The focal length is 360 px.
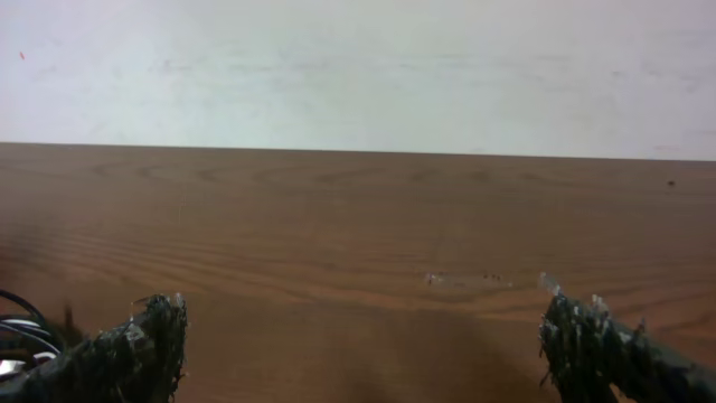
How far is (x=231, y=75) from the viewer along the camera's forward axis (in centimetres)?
60.2

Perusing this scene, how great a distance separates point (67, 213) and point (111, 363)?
54.0cm

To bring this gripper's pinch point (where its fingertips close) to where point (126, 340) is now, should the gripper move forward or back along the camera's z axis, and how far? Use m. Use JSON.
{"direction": "back", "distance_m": 0.022}

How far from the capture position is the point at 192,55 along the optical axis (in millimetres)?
595

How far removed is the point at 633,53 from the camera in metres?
0.501

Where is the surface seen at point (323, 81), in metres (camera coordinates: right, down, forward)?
(-0.049, -0.190, 0.583)

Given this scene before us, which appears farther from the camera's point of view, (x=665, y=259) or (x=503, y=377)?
(x=665, y=259)

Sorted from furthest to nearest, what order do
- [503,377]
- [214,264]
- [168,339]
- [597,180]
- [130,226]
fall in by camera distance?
[597,180] → [130,226] → [214,264] → [503,377] → [168,339]

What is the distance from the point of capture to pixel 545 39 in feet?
1.672

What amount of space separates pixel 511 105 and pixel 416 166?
17.2 cm

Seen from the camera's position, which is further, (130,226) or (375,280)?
(130,226)

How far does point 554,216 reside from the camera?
439mm

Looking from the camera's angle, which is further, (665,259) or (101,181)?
(101,181)

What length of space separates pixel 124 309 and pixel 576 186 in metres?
0.562

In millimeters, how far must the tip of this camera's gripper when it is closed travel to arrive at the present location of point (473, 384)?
209

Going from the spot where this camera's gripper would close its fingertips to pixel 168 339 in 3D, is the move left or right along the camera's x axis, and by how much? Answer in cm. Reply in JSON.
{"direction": "left", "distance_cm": 4.5}

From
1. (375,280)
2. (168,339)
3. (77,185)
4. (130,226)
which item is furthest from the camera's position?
(77,185)

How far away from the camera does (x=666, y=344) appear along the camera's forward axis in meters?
0.281

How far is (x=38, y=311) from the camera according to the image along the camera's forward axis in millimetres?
333

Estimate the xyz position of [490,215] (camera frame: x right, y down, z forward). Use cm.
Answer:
(16.7, 2.0, 44.6)

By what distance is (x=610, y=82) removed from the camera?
1.713 ft

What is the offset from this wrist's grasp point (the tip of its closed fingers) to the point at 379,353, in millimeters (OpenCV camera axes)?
(20, 86, 190)

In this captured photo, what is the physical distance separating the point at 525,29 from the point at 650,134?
25.6 cm

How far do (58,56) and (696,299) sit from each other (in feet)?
3.097

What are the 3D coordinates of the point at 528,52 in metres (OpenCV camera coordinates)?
(0.251, -0.212, 0.519)

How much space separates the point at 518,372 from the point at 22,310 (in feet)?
1.432

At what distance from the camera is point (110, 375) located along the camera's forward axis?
0.067m
